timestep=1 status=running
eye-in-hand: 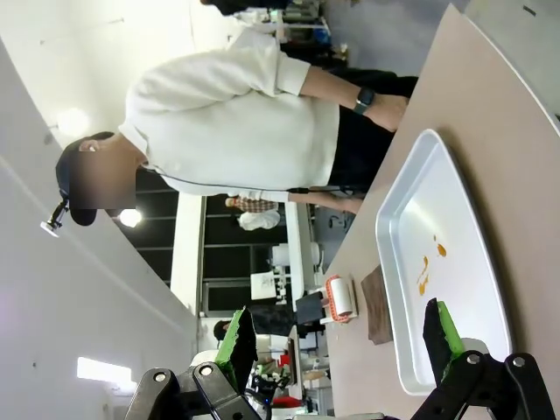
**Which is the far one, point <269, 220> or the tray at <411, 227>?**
point <269, 220>

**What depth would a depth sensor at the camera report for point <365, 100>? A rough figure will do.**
0.7 m

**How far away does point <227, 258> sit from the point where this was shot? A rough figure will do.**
6.6 m

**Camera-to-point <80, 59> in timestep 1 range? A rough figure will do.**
3.2 m

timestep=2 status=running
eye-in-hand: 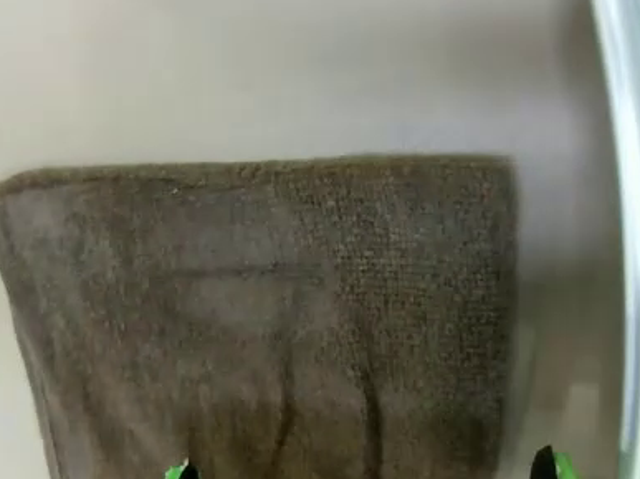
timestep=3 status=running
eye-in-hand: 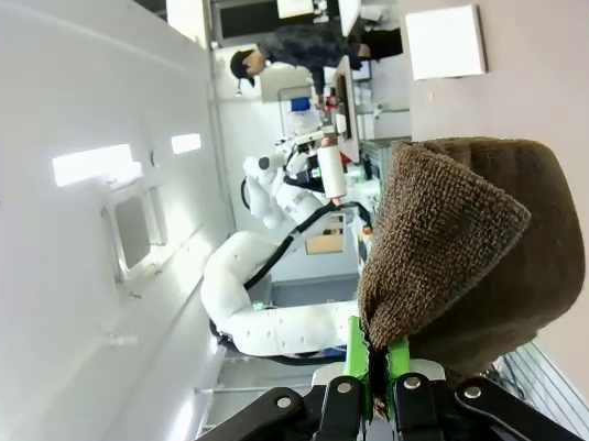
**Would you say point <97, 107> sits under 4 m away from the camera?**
yes

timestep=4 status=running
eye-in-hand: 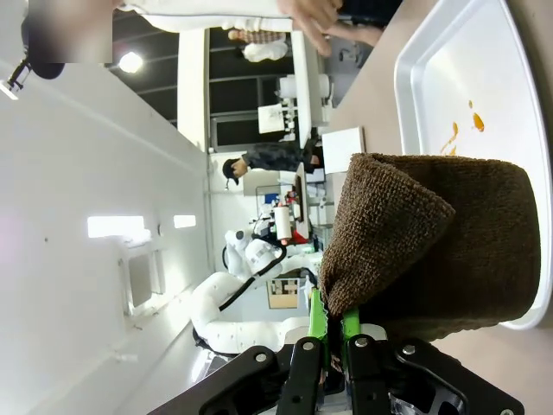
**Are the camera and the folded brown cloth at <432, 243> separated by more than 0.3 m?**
no

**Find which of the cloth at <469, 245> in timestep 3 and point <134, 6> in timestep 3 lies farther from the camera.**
point <134, 6> in timestep 3

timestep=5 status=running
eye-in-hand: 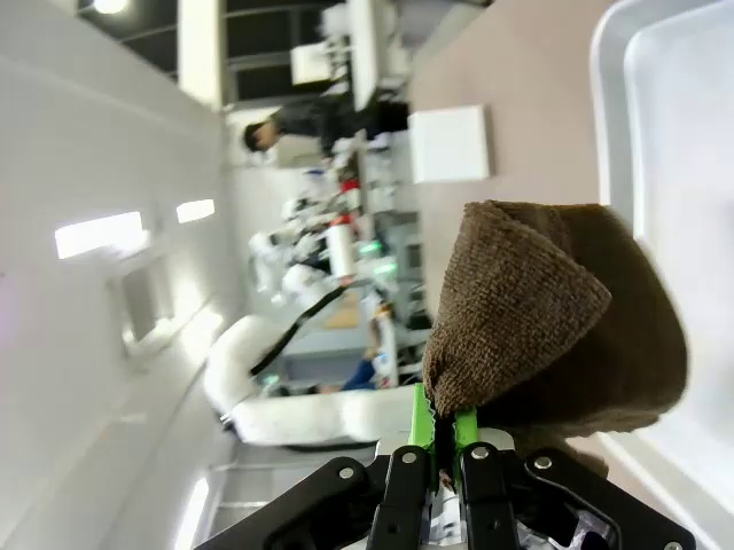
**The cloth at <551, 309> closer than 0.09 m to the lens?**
no

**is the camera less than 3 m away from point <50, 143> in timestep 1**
yes

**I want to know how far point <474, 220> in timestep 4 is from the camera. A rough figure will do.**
0.1 m

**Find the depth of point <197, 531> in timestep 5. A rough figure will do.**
3.0 m

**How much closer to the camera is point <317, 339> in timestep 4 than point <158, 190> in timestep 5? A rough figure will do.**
3.3 m

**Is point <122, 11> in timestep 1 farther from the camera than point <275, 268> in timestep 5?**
yes

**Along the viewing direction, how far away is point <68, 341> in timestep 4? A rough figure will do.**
1.8 m

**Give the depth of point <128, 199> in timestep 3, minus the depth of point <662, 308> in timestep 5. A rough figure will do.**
2.9 m

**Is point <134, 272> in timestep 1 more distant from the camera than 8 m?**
no

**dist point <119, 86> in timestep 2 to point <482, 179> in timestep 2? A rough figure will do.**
0.1 m

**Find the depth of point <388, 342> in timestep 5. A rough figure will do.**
2.5 m

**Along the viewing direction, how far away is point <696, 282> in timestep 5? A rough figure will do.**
0.2 m

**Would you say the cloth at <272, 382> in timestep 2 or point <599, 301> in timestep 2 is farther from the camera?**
the cloth at <272, 382> in timestep 2

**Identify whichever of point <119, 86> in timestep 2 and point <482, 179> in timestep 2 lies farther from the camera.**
point <119, 86> in timestep 2

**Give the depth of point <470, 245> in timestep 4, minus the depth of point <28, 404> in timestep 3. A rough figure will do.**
-1.4 m

